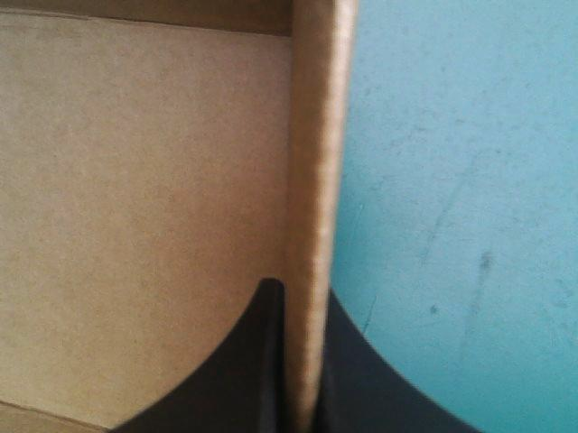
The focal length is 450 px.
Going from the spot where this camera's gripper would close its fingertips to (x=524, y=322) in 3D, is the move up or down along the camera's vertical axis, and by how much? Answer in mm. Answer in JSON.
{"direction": "down", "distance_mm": 36}

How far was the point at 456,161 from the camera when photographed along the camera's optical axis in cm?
24.2

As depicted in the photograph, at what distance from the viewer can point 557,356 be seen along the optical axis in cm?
24.0

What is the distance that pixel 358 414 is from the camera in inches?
2.50

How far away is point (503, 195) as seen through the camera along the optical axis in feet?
0.79

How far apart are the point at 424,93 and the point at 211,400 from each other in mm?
214

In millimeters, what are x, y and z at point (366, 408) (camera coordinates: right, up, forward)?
(11, -31, 66)

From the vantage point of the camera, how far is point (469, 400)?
0.24 metres

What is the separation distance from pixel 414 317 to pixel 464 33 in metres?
0.15

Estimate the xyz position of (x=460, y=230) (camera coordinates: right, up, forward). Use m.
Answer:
(0.093, -0.019, 0.243)

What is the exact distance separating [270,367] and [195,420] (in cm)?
2.0

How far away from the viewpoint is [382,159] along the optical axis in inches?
9.66

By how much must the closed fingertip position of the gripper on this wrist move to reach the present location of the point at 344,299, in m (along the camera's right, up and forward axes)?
(0.030, -0.026, 0.127)

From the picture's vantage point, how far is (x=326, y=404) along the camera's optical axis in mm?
67

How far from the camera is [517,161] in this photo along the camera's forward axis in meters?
0.24

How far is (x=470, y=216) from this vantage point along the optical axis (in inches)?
9.54

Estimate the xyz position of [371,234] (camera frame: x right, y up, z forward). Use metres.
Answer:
(0.046, -0.021, 0.247)

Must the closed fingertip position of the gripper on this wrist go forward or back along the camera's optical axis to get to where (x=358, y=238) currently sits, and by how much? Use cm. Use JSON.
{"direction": "forward", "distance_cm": 12.5}

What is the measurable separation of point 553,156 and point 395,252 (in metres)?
0.10

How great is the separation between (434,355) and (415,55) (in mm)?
164

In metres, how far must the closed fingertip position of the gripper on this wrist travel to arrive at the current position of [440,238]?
0.15

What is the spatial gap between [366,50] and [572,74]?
0.353 feet
